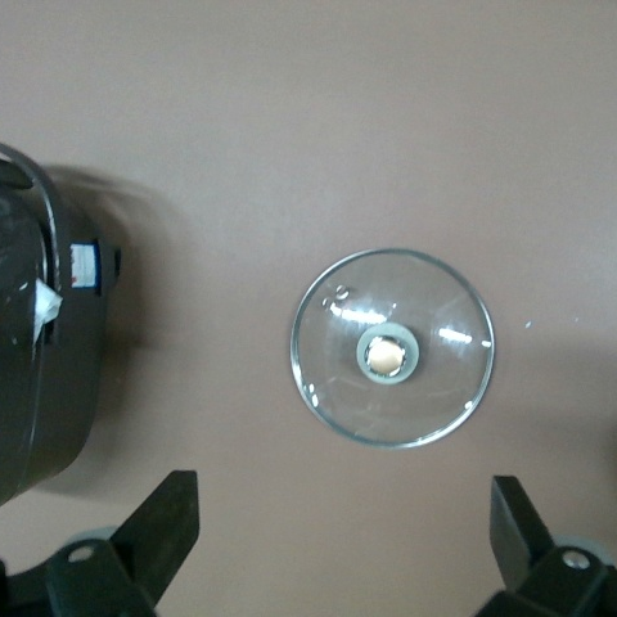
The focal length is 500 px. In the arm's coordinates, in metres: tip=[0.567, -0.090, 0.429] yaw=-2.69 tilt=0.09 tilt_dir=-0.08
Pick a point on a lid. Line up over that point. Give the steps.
Lid: at (392, 347)
Going straight down, the gripper lands at: (396, 356)
Gap right in the picture ~ -0.004 m
Gap up in the picture ~ 0.010 m
Picture right, in the arm's axes = (cos(yaw), sin(yaw)) = (cos(-2.69), sin(-2.69)) = (-0.900, -0.436)
Picture up, in the arm's axes = (-sin(yaw), cos(yaw)) = (0.436, -0.900)
Move = gap right * picture right + gap up * picture up = -0.004 * (-0.900, -0.436) + 0.010 * (0.436, -0.900) = (0.008, -0.007) m
Goal = tip + move = (0.567, -0.090) + (0.008, -0.007) = (0.575, -0.097) m
Distance to move = sqrt(0.008**2 + (-0.007)**2) = 0.011 m
Lined up to begin with (within 0.02 m)? 0.011 < 0.02, so yes
